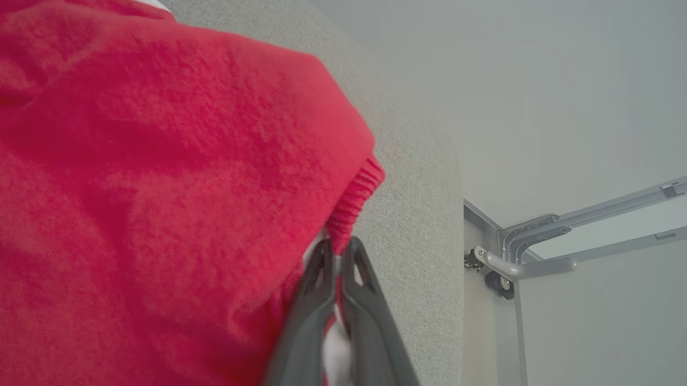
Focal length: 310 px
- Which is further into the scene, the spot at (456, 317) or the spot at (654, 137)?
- The spot at (654, 137).
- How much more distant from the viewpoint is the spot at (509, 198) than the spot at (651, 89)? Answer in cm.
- 32.2 centimeters.
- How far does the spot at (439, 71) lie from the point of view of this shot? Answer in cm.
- 63.3 centimeters.
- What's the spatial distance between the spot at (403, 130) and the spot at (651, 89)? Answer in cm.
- 57.6 centimeters.
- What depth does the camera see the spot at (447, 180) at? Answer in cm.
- 35.2 centimeters.
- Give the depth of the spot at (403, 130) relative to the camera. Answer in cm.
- 33.0 centimeters.
